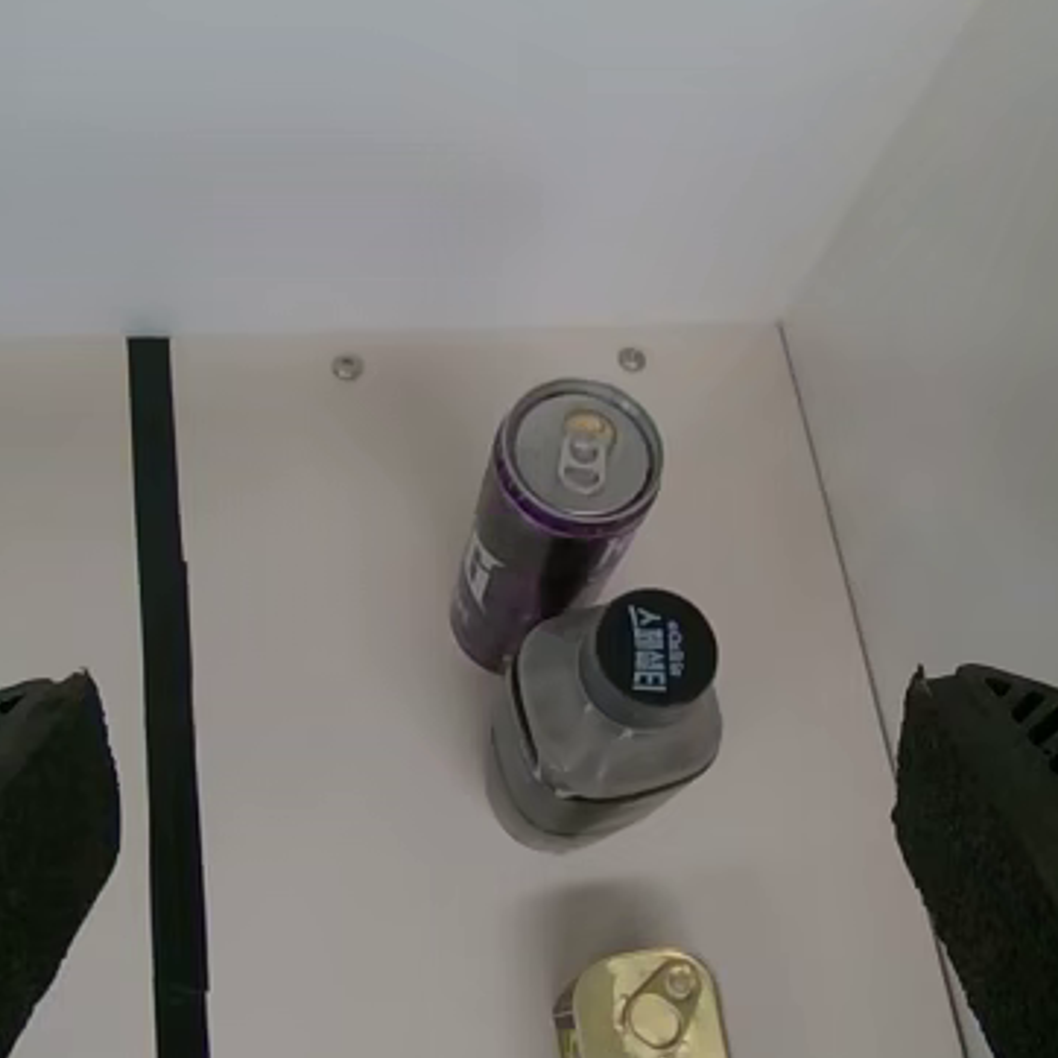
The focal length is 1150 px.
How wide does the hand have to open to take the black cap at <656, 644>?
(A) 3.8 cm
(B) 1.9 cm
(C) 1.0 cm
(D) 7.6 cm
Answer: A
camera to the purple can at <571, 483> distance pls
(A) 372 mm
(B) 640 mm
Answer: A
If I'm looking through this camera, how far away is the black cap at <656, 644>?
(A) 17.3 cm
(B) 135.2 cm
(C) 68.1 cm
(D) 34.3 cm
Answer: D
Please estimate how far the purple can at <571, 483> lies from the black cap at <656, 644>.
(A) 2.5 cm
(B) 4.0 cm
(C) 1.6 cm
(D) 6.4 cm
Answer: D
